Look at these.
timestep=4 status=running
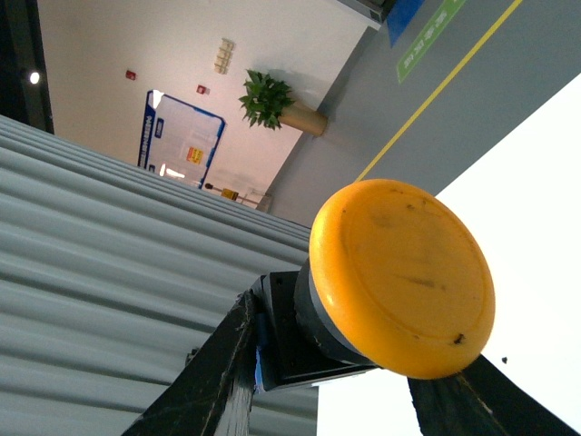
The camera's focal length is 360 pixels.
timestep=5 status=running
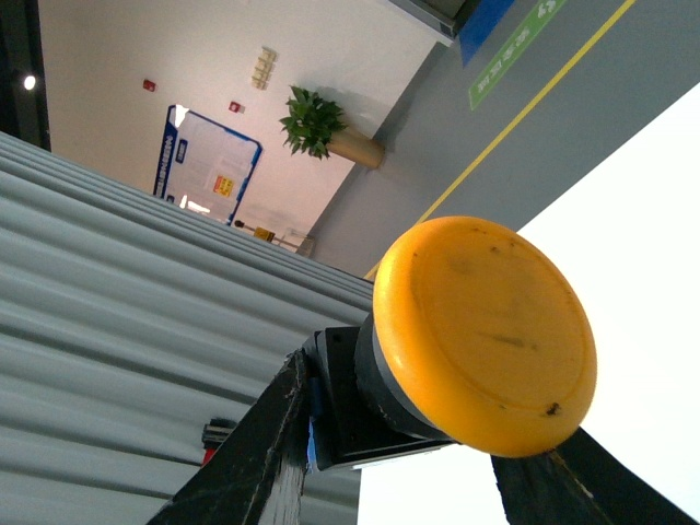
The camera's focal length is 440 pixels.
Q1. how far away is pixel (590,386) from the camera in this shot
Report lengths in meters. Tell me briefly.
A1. Close to 0.064 meters.

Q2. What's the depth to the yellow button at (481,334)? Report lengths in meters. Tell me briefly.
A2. Estimated at 0.061 meters.

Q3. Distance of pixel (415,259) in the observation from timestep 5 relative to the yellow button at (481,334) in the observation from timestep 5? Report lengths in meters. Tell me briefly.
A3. 0.014 meters

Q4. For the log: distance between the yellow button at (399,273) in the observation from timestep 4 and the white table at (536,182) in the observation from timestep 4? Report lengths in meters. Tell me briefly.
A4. About 0.456 meters.

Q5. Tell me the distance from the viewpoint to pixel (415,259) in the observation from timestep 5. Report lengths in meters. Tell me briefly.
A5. Roughly 0.064 meters.

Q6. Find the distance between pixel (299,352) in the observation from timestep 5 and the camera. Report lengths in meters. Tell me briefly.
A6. 0.094 meters or so.

